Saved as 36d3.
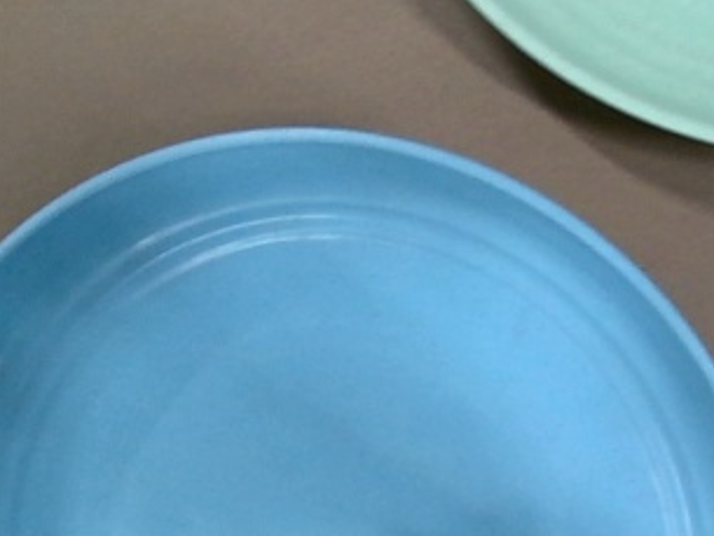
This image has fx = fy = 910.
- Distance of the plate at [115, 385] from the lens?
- ~22 centimetres
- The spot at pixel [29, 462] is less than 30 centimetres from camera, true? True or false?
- True
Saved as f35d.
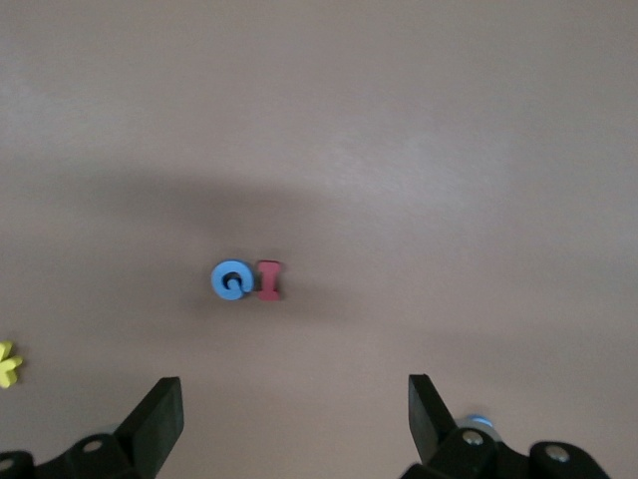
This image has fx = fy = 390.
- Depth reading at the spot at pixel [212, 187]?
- ~30 centimetres
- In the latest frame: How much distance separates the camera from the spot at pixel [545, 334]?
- ~32 centimetres
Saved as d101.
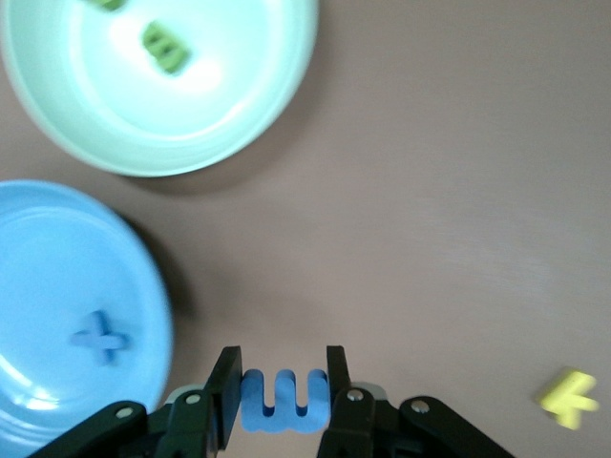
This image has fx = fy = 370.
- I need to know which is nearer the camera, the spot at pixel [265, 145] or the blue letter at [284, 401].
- The blue letter at [284, 401]
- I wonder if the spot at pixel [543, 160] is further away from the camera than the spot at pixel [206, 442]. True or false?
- True
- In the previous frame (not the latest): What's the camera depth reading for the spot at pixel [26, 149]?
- ~29 centimetres
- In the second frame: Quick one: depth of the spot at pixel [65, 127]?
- ~29 centimetres
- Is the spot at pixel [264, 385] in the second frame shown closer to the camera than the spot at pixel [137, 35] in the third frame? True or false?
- False
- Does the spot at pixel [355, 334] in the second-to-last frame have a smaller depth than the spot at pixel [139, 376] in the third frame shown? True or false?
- False
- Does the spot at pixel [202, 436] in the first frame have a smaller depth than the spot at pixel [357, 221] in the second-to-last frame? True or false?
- True
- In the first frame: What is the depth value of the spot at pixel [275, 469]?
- ~22 centimetres
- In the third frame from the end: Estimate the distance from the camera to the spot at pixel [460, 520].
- ~21 centimetres
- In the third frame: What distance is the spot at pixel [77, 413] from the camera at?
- ~27 centimetres
